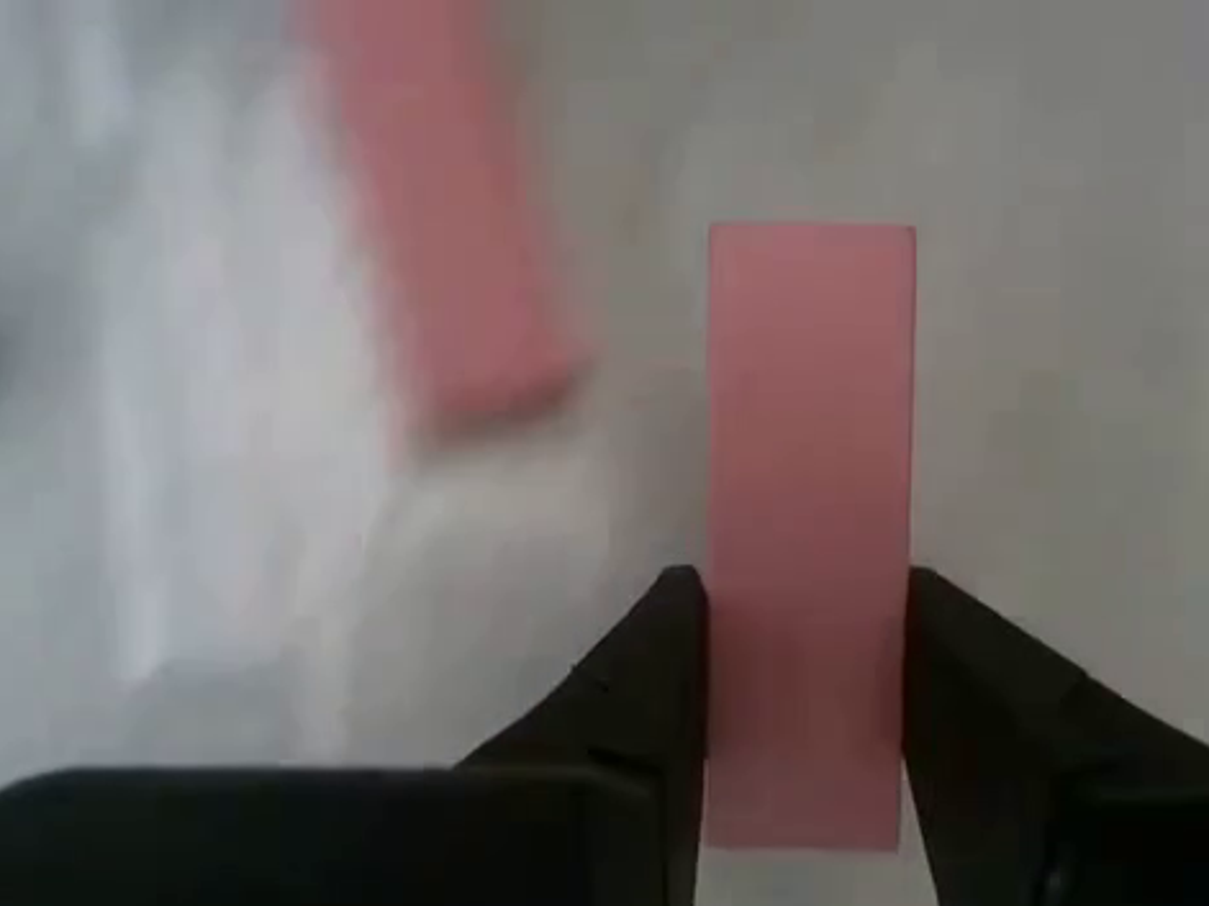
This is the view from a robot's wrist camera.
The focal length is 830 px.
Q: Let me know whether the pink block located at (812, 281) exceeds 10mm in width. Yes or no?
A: yes
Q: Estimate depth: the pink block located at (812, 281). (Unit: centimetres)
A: 9.2
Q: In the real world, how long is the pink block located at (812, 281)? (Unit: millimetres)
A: 69
